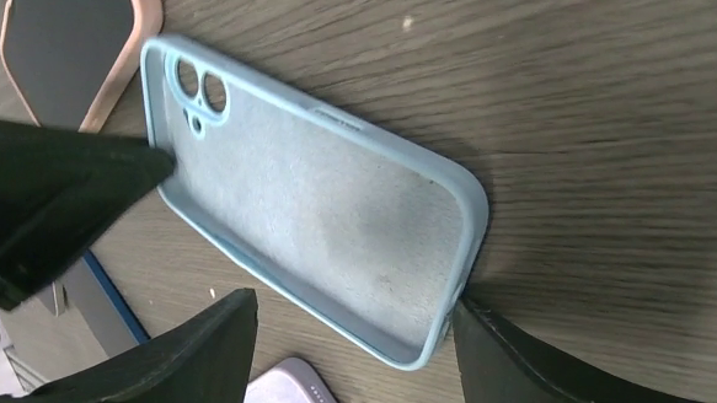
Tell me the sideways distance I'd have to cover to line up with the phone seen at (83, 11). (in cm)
Relative to the jaws, the side-to-side position of the phone seen at (83, 11) is 11.8 cm to the left.
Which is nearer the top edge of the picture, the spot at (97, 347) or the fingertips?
The fingertips are closer to the top edge than the spot at (97, 347).
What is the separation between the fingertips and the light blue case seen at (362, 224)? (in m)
Right now, the light blue case seen at (362, 224) is 0.028 m from the gripper tips.
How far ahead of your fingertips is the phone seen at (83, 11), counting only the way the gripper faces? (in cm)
The remaining forward travel before the fingers are even with the phone seen at (83, 11) is 12.7 cm.
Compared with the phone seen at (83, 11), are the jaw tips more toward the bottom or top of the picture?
The jaw tips are nearer the bottom of the picture than the phone seen at (83, 11).
